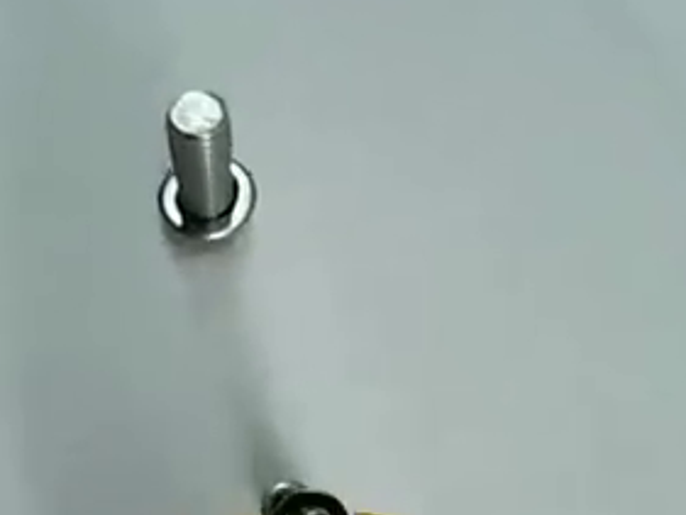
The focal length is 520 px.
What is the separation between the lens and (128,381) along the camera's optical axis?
0.172 meters

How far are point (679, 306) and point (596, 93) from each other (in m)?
0.136

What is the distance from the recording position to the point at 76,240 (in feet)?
0.615

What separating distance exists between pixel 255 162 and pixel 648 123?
0.823ft

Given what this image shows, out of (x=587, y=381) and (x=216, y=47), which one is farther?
(x=216, y=47)

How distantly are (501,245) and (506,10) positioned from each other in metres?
0.173

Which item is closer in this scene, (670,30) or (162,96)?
(162,96)

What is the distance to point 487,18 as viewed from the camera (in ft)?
0.943

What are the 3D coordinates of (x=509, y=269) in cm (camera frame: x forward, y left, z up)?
(22.0, -7.3, -0.5)

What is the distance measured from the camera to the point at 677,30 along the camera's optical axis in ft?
1.166

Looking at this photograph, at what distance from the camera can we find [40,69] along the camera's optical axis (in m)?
0.216

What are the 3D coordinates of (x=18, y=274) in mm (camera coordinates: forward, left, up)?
(177, 129, -5)

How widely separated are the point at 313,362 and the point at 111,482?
8.7 centimetres

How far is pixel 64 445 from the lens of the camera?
0.158m

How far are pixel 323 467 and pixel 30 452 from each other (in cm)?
10.9

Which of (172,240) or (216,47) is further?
(216,47)

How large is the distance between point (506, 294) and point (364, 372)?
73mm

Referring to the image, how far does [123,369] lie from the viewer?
6.80 inches

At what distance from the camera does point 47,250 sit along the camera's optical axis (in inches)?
7.21

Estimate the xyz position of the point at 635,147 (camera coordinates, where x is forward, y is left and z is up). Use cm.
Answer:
(27.3, -17.8, 6.8)

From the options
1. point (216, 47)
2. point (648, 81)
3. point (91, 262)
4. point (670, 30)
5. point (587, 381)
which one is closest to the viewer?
point (91, 262)

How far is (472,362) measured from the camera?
201 mm

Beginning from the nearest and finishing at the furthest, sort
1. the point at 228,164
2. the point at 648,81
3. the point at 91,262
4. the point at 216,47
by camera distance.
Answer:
1. the point at 228,164
2. the point at 91,262
3. the point at 216,47
4. the point at 648,81
